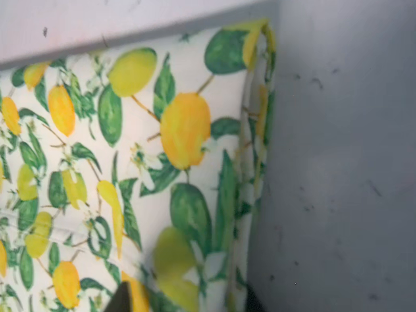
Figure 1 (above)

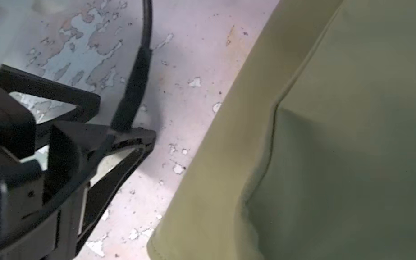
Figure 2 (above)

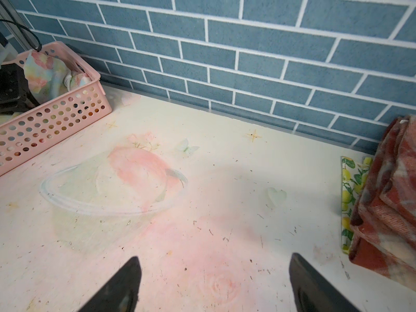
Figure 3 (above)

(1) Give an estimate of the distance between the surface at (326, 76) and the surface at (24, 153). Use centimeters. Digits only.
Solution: 58.9
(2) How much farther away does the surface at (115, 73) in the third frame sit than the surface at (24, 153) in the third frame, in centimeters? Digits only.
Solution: 16.2
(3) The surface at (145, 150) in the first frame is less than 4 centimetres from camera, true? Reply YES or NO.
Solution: NO
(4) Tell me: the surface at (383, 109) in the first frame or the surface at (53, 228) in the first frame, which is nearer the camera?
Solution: surface at (383, 109) in the first frame
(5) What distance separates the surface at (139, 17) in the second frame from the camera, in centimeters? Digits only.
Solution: 22.9
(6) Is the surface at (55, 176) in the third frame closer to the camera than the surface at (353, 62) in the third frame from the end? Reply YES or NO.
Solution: NO
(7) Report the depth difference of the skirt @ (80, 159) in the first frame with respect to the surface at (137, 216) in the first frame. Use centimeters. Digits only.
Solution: 2.9
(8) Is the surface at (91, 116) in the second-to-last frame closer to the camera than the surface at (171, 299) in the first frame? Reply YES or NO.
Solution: NO
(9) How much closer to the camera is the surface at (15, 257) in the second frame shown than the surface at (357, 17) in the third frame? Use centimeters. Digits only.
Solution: 10.9
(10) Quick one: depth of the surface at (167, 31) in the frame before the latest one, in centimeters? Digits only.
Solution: 22.2
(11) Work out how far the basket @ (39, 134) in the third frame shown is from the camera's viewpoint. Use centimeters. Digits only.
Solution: 36.0
